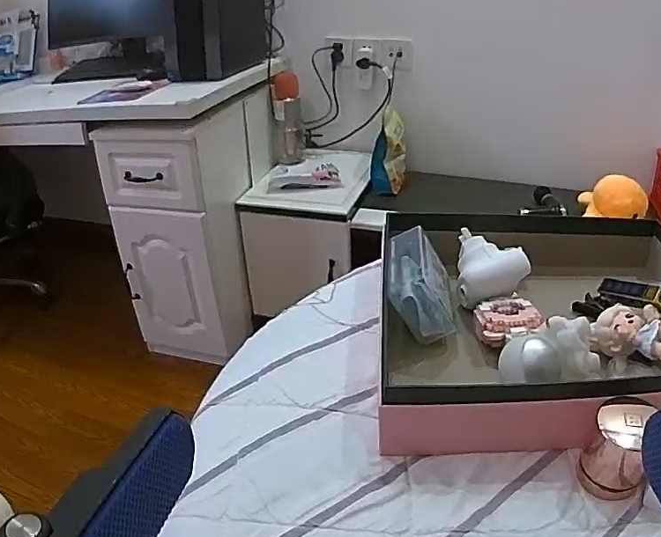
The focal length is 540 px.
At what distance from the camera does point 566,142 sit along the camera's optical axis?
1410 millimetres

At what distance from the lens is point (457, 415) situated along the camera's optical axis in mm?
312

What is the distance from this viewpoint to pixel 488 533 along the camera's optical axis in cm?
27.5

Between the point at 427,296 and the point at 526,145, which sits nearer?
the point at 427,296

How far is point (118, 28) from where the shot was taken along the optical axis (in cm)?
148.5

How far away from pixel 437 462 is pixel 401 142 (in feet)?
3.953

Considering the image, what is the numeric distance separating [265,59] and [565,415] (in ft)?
4.582

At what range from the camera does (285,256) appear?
4.656 feet

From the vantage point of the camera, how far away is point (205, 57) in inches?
49.87

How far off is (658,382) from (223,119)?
1.158 meters

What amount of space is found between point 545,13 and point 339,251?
2.766ft

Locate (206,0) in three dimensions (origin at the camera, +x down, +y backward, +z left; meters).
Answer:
(-0.642, -1.185, 0.320)

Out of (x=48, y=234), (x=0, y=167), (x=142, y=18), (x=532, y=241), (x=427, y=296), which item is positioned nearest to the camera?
(x=427, y=296)

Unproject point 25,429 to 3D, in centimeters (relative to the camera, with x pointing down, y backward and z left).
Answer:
(43.4, -127.3, 85.0)

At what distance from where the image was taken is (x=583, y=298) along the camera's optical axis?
0.463m

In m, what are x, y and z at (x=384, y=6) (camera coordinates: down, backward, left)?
(-0.730, -1.385, -0.133)

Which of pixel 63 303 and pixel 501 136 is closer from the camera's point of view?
pixel 501 136

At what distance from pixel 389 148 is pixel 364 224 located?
22.9 centimetres

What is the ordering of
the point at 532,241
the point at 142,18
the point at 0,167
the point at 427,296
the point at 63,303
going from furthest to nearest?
the point at 63,303
the point at 0,167
the point at 142,18
the point at 532,241
the point at 427,296

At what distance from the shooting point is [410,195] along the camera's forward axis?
1.430m

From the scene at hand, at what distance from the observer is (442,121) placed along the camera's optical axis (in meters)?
1.494

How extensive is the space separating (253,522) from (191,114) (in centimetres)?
100.6

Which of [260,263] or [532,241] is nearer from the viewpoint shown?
[532,241]
